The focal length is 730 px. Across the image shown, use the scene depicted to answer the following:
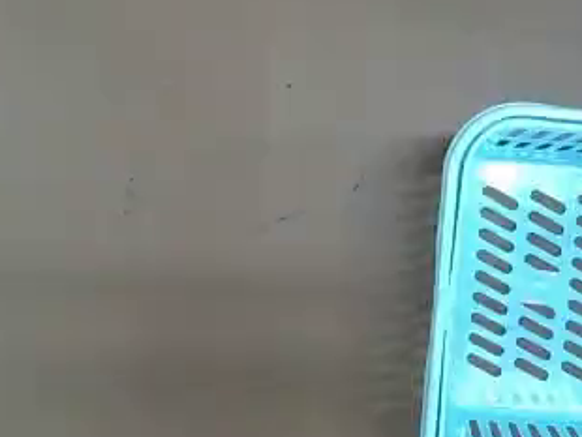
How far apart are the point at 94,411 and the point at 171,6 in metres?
0.354

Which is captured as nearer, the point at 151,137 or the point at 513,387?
the point at 513,387

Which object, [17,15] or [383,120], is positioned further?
[17,15]

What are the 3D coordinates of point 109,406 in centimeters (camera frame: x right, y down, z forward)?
(-15.5, 16.4, 65.4)

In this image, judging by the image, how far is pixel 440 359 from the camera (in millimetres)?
463

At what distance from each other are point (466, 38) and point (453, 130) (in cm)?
7.8

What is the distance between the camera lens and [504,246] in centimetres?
59.2

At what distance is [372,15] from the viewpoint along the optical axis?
611mm

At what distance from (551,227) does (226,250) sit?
0.275 meters

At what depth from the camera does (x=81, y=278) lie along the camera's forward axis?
65.4 centimetres

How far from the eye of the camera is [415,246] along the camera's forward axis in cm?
61.2

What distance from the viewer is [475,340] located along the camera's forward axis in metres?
0.602

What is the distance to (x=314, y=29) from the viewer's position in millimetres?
618

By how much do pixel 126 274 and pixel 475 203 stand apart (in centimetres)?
30.4

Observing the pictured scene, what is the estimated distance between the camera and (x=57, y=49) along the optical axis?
0.649 meters

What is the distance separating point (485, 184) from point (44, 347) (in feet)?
1.324

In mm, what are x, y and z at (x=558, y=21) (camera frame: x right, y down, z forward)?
(224, -166, 589)

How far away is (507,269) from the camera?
23.36 inches

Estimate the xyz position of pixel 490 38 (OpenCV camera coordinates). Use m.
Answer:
(0.168, -0.152, 0.598)

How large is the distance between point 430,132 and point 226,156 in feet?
0.572
